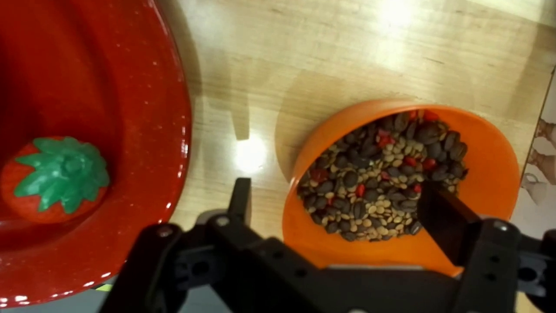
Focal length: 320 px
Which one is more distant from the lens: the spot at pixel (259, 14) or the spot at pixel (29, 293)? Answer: spot at pixel (29, 293)
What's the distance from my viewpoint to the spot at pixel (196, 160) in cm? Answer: 19.7
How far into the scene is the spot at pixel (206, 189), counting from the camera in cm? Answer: 20.9
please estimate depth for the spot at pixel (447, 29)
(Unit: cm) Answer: 17.0
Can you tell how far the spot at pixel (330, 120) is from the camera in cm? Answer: 18.4
